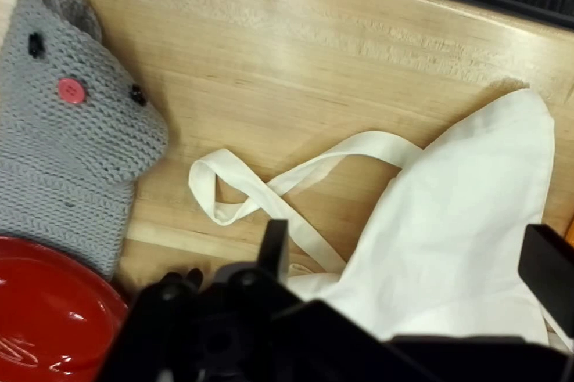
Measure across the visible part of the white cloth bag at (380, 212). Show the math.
Actual span ≈ 30.1 cm
Edges: (202, 208), (541, 216)
Span in pixels = √((541 − 202)² + (216 − 208)²) = 339 px
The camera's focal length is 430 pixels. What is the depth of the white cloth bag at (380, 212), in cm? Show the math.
Distance from the camera = focal length × actual span ÷ span in pixels = 430 × 30.1 ÷ 339 = 38.2 cm
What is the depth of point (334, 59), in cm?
33.4
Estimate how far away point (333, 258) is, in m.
0.430
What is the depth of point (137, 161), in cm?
34.3
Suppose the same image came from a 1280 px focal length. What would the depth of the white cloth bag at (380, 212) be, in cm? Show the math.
Distance from the camera = focal length × actual span ÷ span in pixels = 1280 × 30.1 ÷ 339 = 113.7 cm
